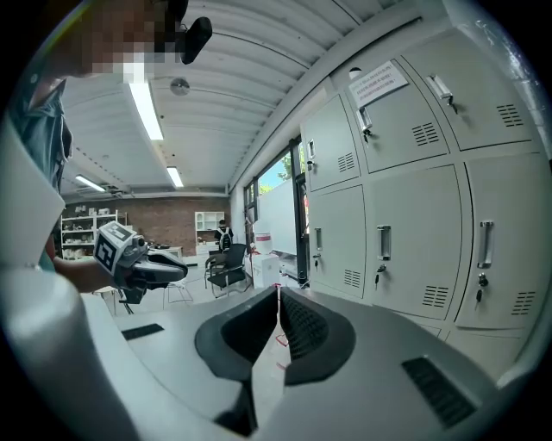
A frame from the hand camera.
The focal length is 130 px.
Please estimate how far the spot at (285, 266) lies from the spot at (279, 198). Give it in meters. Leave out the unit.
Answer: 1.31
Is the spot at (322, 239) more than 0.25 meters from where the picture was taken?
Answer: Yes
Find out if the spot at (163, 240) is farther than 8.5 meters from the camera
Answer: No
